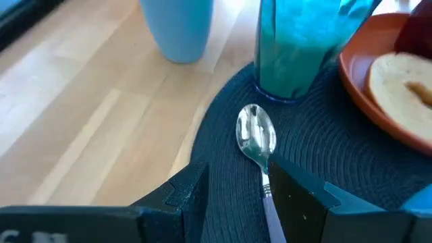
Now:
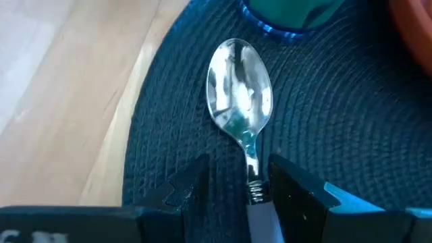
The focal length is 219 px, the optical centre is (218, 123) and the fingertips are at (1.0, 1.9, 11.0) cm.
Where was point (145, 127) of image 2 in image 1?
[198, 154]
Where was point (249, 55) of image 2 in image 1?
[261, 111]
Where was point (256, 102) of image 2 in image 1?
[266, 136]
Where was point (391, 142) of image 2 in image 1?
[358, 167]
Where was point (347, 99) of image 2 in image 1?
[325, 139]
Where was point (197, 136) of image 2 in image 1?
[230, 160]
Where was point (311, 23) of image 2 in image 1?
[296, 94]
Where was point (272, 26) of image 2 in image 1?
[274, 97]
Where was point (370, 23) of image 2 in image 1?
[336, 94]
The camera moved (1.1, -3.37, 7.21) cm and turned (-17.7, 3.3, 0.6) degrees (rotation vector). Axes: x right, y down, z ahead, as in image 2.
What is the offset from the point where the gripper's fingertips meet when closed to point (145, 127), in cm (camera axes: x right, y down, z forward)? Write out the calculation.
Same point in image 1: (198, 154)
Lens distortion: small
Corrected for the turn = (198, 154) rotated by (17.7, -3.3, -0.6) degrees = (185, 86)
Parallax in y = 86 - 127 = -41 px
Pixels from centre = 86 - 123 = -37 px
Depth = (focal length * move down - pixels from centre * move ahead) / parallax = (219 * (-3.37) - (-37) * 7.21) / (-41) = (-738.03 - (-266.77)) / (-41) = -471.26 / (-41) = 11.5 cm
Right of the camera = (x - centre x) * depth / focal length = (145 - 218) * 11.5 / 219 = -3.8 cm
Down from the camera = (y - centre y) * depth / focal length = (127 - 123) * 11.5 / 219 = 0.2 cm
Offset = (right, down, depth) - fingertips = (-3.8, 0.2, 11.5) - (1.0, 1.9, 11.0) = (-4.8, -1.7, 0.5) cm
Between the fingers? maybe
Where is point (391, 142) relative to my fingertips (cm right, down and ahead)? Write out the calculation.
Same point in image 1: (358, 167)
Lens distortion: small
Corrected for the turn = (358, 167) rotated by (17.7, -3.3, -0.6) degrees = (339, 97)
Parallax in x = 339 - 391 = -52 px
Pixels from centre = 339 - 218 = 121 px
Depth = (focal length * move right - pixels from centre * move ahead) / parallax = (219 * 1.1 - 121 * 7.21) / (-52) = (240.9 - 872.41) / (-52) = -631.51 / (-52) = 12.1 cm
Right of the camera ≈ 9.7 cm
Down from the camera ≈ 1.0 cm
Offset = (right, down, depth) - fingertips = (9.7, 1.0, 12.1) - (1.0, 1.9, 11.0) = (8.7, -0.9, 1.1) cm
Between the fingers? no
